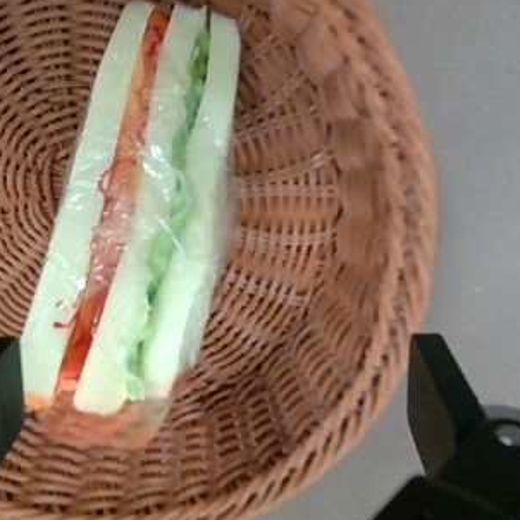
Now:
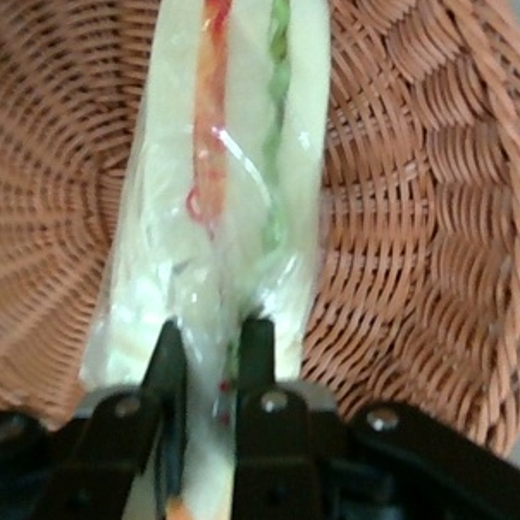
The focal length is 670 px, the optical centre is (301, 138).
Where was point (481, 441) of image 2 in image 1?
[366, 385]
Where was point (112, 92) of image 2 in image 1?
[64, 93]
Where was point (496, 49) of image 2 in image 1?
[369, 57]
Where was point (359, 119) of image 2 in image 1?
[272, 116]
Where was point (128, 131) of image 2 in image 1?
[76, 127]
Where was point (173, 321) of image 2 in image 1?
moved
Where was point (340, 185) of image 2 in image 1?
[256, 172]
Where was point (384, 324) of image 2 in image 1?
[299, 293]
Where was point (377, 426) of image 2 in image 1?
on the gripper
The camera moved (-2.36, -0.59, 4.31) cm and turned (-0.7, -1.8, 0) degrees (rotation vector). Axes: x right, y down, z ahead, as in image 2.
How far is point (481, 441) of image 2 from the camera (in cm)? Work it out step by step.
Match in image 1: (366, 385)
Lens distortion: small
With the camera's turn undone = (366, 385) rotated by (0.7, 1.8, 0) degrees = (387, 377)
Disparity in x = 387 − 481 = -94 px
Pixels from centre = 387 − 301 = 86 px
Depth = (focal length × move right − pixels from centre × move ahead) ÷ disparity = (670 × (-2.36) − 86 × 4.31) ÷ (-94) = (-1581.2 − 370.66) ÷ (-94) = -1951.86 ÷ (-94) = 20.8 cm
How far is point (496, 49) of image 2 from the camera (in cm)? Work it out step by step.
Match in image 1: (369, 57)
Lens distortion: small
With the camera's turn undone = (369, 57) rotated by (0.7, 1.8, 0) degrees = (390, 48)
Disparity in x = 390 − 496 = -106 px
Pixels from centre = 390 − 301 = 89 px
Depth = (focal length × move right − pixels from centre × move ahead) ÷ disparity = (670 × (-2.36) − 89 × 4.31) ÷ (-106) = (-1581.2 − 383.59) ÷ (-106) = -1964.79 ÷ (-106) = 18.5 cm
